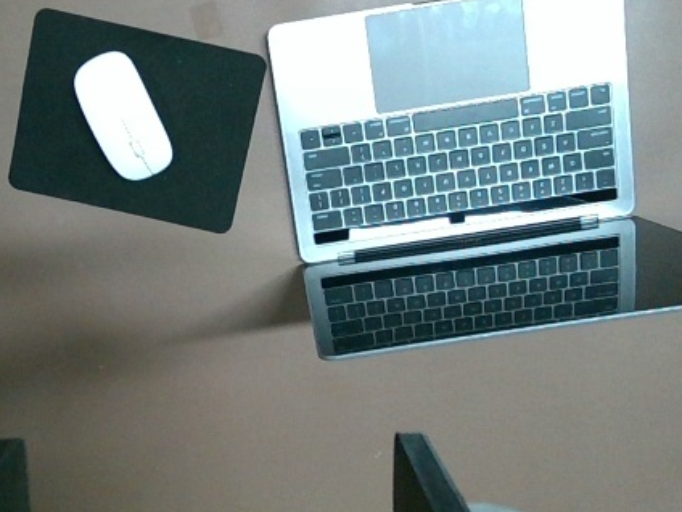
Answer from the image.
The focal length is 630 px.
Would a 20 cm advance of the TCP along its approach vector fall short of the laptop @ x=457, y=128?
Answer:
Yes.
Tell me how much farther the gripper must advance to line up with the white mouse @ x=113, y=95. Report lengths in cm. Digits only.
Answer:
37.6
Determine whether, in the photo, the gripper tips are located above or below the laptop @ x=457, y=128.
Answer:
Below.
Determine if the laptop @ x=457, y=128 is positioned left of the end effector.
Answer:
No.
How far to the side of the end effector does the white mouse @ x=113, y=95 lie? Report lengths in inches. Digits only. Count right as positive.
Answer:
-4.3
